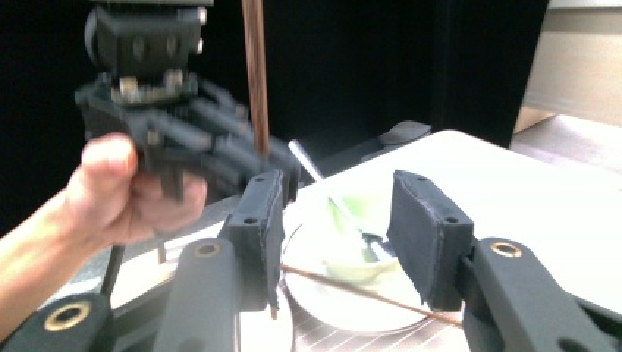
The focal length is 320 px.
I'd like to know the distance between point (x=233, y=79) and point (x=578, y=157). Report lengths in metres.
~1.612 m
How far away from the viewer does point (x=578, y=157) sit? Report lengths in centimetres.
About 149.6 cm from the camera.
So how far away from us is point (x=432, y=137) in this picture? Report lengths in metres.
Roughly 0.583 m from the viewpoint.
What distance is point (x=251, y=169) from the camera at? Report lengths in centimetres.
It's 14.2 cm away.
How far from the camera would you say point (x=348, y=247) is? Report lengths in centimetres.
Around 37.4 cm.
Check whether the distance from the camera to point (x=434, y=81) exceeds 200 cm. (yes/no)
No
